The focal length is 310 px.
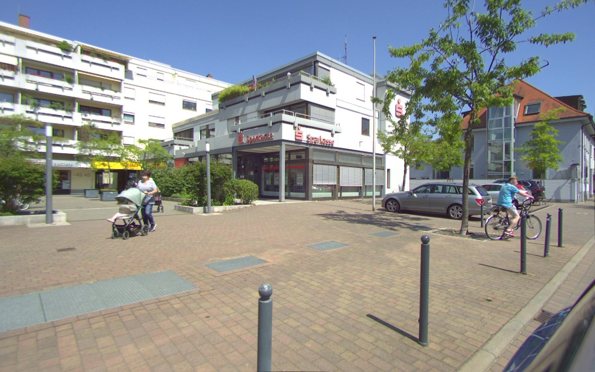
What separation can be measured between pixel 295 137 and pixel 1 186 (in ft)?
42.1

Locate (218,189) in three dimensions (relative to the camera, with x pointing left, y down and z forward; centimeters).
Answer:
(359, 31, 1473)

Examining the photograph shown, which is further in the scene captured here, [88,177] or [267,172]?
[88,177]

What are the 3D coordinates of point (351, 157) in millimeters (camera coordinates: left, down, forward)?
(-4236, -1709, 22356)

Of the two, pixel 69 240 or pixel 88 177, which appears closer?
pixel 69 240

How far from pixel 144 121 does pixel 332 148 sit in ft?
85.1

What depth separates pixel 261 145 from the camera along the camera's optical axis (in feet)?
62.4

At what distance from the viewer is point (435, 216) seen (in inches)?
513

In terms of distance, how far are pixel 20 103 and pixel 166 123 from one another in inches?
539

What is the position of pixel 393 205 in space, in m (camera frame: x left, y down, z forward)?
(-4.63, 1.05, 14.25)

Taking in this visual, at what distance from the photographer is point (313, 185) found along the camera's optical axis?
19.8m

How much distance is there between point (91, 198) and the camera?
84.8ft

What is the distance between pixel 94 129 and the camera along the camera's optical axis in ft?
107

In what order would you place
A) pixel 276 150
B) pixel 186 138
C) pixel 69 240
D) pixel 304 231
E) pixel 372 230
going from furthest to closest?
pixel 186 138 → pixel 276 150 → pixel 372 230 → pixel 304 231 → pixel 69 240

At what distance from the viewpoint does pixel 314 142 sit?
19341mm

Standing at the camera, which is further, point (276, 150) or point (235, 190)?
point (276, 150)

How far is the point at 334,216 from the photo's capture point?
12.1m

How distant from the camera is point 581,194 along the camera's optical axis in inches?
1008

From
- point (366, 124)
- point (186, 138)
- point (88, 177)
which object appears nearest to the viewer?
point (366, 124)

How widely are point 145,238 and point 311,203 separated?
11.0m

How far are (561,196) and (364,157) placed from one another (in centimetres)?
1756

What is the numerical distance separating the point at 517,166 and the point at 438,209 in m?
23.7

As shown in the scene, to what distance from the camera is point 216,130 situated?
2668 cm
